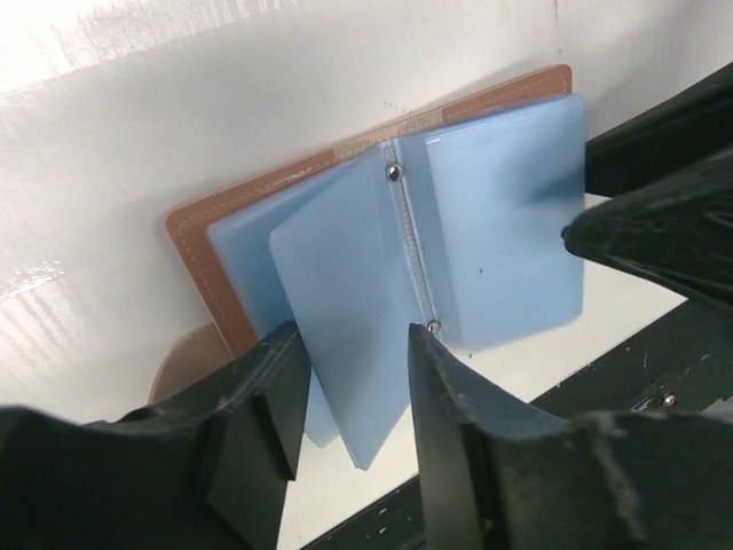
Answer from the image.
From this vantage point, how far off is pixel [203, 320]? Its depth is about 0.158 metres.
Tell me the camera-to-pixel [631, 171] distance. It's about 0.157 metres away.
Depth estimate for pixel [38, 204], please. It's about 0.126 metres away.
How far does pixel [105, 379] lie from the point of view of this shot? The camera is 0.152 metres from pixel [105, 379].
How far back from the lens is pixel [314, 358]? Pixel [314, 358] sits about 0.140 metres away.
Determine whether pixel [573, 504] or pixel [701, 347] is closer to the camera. Pixel [573, 504] sits closer.
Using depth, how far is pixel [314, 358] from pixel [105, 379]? About 0.074 metres apart.
